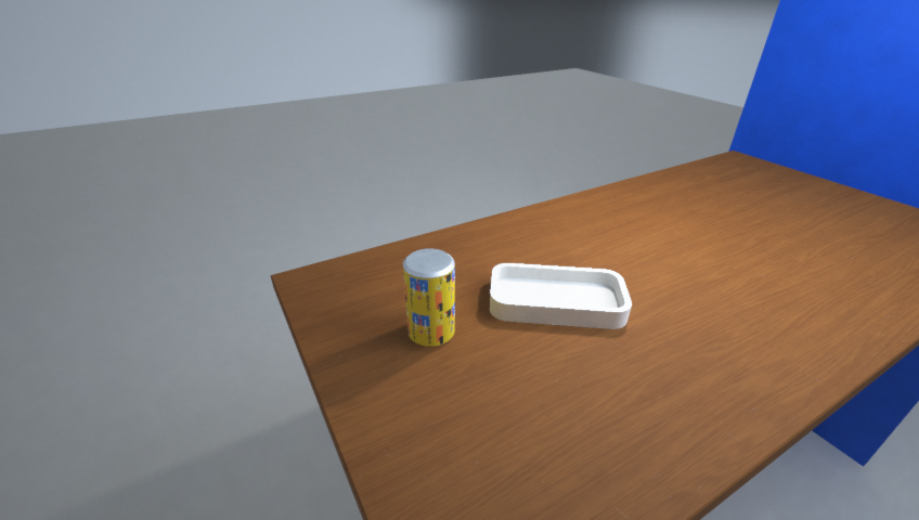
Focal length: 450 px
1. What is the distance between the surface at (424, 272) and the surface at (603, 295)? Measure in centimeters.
About 30.8 cm.
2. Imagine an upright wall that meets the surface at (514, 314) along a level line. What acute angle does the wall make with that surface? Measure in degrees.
About 0 deg.
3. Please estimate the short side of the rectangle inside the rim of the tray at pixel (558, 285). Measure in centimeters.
About 9.0 cm.
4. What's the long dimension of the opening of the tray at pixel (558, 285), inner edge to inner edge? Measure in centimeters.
About 18.6 cm.
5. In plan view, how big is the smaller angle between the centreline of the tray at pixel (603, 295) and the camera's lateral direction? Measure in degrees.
About 6 deg.
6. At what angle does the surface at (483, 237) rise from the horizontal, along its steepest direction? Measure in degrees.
About 0 deg.
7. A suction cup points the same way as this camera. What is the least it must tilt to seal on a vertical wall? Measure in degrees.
About 33 deg.
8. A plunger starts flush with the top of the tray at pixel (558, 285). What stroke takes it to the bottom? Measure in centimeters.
About 2.3 cm.
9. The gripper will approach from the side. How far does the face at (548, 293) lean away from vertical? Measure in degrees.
About 90 deg.
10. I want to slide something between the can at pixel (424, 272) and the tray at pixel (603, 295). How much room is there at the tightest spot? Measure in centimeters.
About 6.4 cm.
